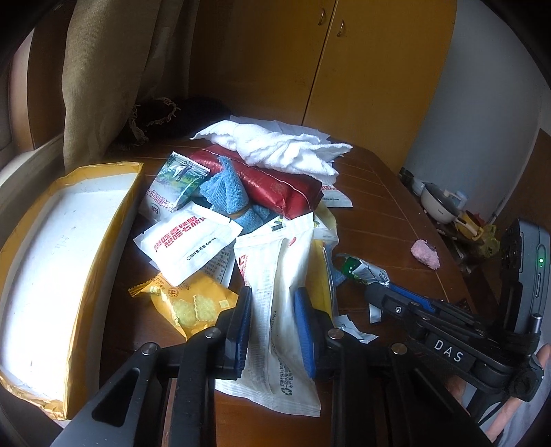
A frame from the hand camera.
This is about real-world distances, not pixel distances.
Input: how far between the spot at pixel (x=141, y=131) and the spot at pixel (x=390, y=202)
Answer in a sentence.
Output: The estimated distance from the spot at pixel (x=390, y=202) to the spot at pixel (x=141, y=131) is 55.9 cm.
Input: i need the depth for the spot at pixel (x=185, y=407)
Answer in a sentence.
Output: Relative to the camera, the spot at pixel (x=185, y=407) sits at a depth of 4.0 cm.
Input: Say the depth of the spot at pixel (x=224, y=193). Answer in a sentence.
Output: The camera's distance to the spot at pixel (x=224, y=193) comes out to 19.3 cm.
